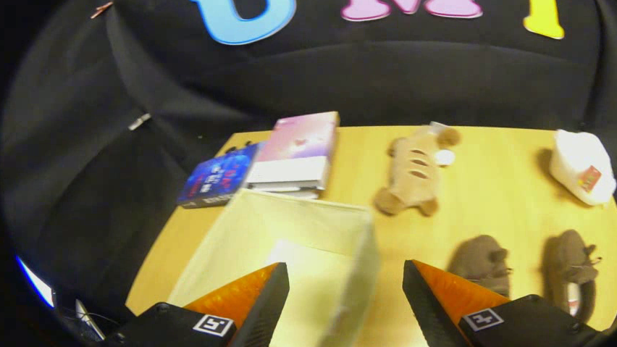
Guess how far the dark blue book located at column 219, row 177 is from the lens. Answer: 581 millimeters
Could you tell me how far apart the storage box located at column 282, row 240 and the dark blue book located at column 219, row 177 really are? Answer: 276 millimeters
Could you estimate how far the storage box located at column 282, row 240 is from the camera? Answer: 417 millimeters
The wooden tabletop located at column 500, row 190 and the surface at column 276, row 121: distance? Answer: 711 millimeters
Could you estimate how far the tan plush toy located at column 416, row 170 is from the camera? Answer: 391 millimeters
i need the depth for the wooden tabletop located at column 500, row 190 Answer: 356 millimeters
